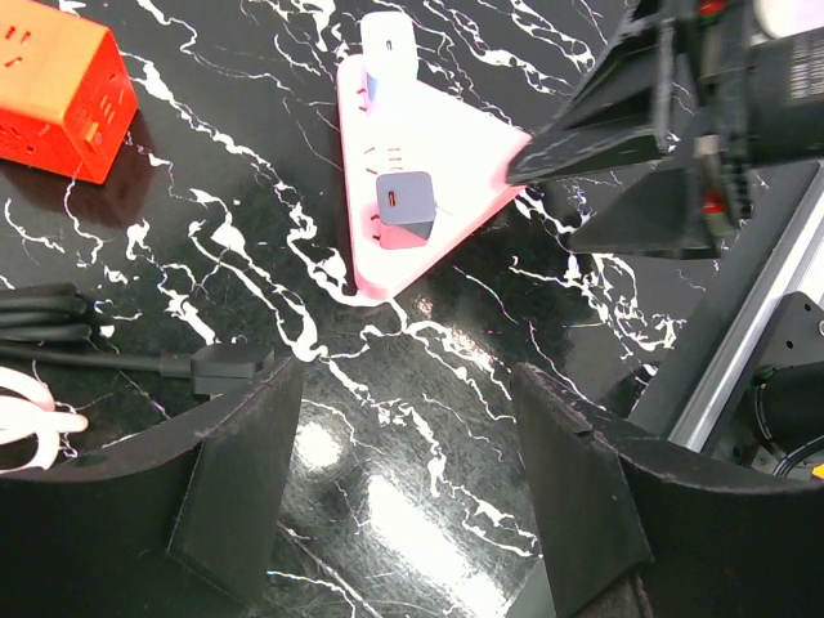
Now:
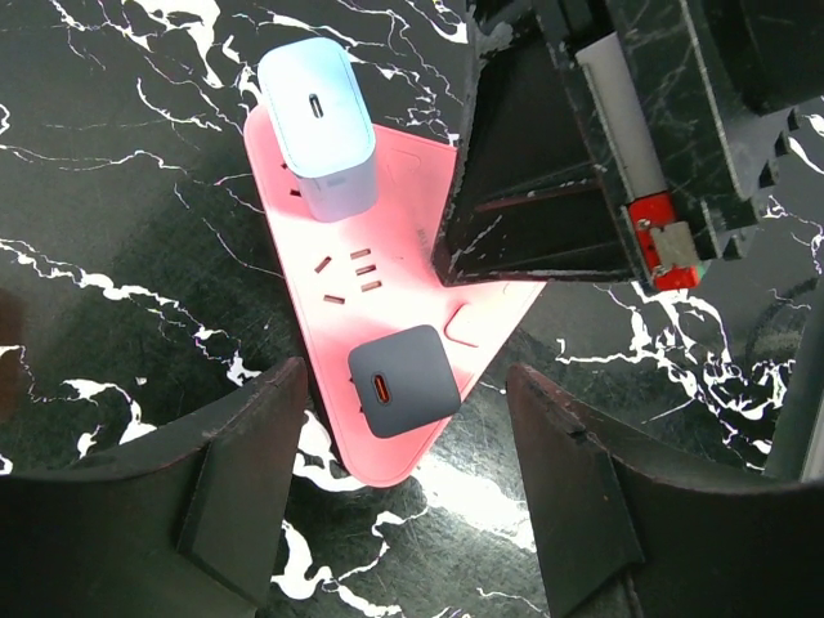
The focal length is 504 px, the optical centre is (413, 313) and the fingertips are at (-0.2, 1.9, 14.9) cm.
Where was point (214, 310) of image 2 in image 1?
[291, 175]
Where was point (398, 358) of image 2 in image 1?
[405, 184]
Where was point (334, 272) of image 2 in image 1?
[375, 156]
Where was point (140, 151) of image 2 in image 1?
[268, 74]
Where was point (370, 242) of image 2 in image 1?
[401, 145]
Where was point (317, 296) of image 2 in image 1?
[361, 168]
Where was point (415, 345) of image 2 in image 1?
[416, 181]
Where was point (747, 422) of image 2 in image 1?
[641, 350]
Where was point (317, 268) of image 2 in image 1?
[365, 152]
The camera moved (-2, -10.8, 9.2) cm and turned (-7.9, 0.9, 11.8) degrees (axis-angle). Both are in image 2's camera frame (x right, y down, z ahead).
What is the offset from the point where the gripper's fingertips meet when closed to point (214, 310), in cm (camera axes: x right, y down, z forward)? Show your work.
Same point in image 1: (291, 175)
Lens distortion: small
With the camera's turn undone = (291, 175) rotated by (7.9, -0.9, -11.8) degrees = (243, 127)
Disparity in y = 127 − 310 = -183 px
Pixels from centre = 127 − 313 = -186 px
Depth = (focal length × move down − pixels from centre × move ahead) / disparity = (504 × (-10.8) − (-186) × 9.2) / (-183) = (-5443.2 − (-1711.2)) / (-183) = -3732 / (-183) = 20.4 cm
Right of the camera = (x − centre x) × depth / focal length = (214 − 413) × 20.4 / 504 = -8.1 cm
Down from the camera = (y − centre y) × depth / focal length = (310 − 313) × 20.4 / 504 = -0.1 cm
From the fingertips = (right, down, depth) − fingertips = (-8.1, -0.1, 20.4) − (-0.2, 1.9, 14.9) = (-7.9, -2.0, 5.5) cm
Between the fingers? no
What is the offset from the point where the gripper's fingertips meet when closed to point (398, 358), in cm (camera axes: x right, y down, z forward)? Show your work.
Same point in image 1: (405, 184)
Lens distortion: small
With the camera's turn undone = (405, 184) rotated by (7.9, -0.9, -11.8) degrees = (362, 113)
Disparity in y = 113 − 358 = -245 px
Pixels from centre = 113 − 313 = -200 px
Depth = (focal length × move down − pixels from centre × move ahead) / disparity = (504 × (-10.8) − (-200) × 9.2) / (-245) = (-5443.2 − (-1840)) / (-245) = -3603.2 / (-245) = 14.7 cm
Right of the camera = (x − centre x) × depth / focal length = (398 − 413) × 14.7 / 504 = -0.4 cm
Down from the camera = (y − centre y) × depth / focal length = (358 − 313) × 14.7 / 504 = 1.3 cm
From the fingertips = (right, down, depth) − fingertips = (-0.4, 1.3, 14.7) − (-0.2, 1.9, 14.9) = (-0.2, -0.6, -0.2) cm
Between the fingers? yes
